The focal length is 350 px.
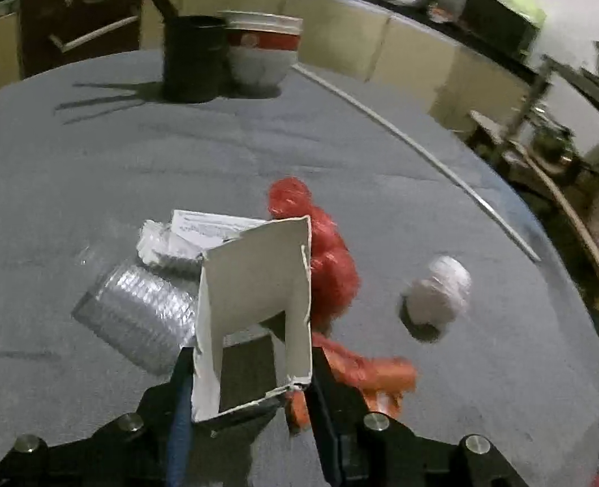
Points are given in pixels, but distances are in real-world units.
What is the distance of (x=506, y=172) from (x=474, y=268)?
3.349 feet

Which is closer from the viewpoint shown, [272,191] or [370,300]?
[272,191]

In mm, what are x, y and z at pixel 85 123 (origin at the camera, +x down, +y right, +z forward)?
(-135, -225, 307)

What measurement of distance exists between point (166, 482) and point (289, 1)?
150.8 centimetres

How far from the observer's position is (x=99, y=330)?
173mm

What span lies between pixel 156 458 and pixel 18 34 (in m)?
0.723

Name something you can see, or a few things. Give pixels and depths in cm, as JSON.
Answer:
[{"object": "crumpled white paper ball", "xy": [439, 296], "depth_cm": 22.6}, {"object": "leaflet", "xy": [212, 225], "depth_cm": 23.3}, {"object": "thin white rod", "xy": [413, 146], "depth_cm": 47.0}, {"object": "black cup", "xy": [195, 58], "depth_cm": 35.3}, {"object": "red plastic bag", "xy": [326, 253], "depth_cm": 19.0}, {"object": "orange wrapper", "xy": [368, 370], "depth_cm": 18.2}]

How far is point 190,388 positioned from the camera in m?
0.094

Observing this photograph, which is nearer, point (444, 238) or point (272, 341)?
point (272, 341)

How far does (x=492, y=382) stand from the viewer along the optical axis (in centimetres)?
23.2

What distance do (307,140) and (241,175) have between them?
119 millimetres

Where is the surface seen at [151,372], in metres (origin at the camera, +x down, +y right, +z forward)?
(0.071, -0.079, 0.168)

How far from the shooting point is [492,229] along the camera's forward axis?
1.283 ft

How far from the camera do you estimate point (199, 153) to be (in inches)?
12.40

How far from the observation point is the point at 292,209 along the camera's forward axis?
190 mm

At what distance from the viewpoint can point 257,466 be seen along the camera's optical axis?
0.151 meters

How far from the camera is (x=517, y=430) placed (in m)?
0.207

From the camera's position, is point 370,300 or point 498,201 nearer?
point 370,300
